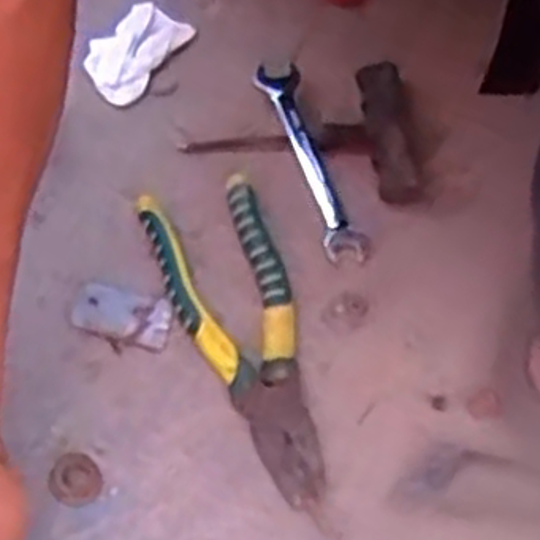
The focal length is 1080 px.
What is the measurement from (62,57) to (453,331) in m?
0.273

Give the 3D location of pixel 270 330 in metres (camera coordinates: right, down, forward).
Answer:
(0.000, 0.033, 0.589)

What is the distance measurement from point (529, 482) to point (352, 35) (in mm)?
330

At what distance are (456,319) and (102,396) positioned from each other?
0.201m

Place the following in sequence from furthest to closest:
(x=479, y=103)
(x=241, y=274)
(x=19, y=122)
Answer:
(x=479, y=103), (x=241, y=274), (x=19, y=122)

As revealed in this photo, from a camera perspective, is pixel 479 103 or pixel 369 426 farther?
pixel 479 103

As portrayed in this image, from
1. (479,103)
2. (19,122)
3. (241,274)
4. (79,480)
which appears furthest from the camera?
(479,103)

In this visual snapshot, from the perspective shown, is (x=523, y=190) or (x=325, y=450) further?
(x=523, y=190)

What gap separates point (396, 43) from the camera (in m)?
0.728

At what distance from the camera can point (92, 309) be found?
0.599 metres

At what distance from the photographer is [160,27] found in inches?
27.78

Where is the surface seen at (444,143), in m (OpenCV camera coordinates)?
(0.109, -0.080, 0.679)

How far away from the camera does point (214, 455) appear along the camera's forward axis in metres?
0.567

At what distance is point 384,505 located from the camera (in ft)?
1.809

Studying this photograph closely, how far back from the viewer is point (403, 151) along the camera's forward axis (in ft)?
2.223

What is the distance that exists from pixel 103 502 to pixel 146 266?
0.451 feet

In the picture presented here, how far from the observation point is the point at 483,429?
569 mm

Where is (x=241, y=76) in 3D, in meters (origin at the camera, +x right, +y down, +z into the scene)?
(-0.019, -0.126, 0.701)

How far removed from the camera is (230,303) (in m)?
0.604

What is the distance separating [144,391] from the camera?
1.905 ft

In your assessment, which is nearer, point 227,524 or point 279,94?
point 227,524

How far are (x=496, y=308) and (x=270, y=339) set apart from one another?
130 millimetres

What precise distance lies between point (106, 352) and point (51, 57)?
19.8 centimetres
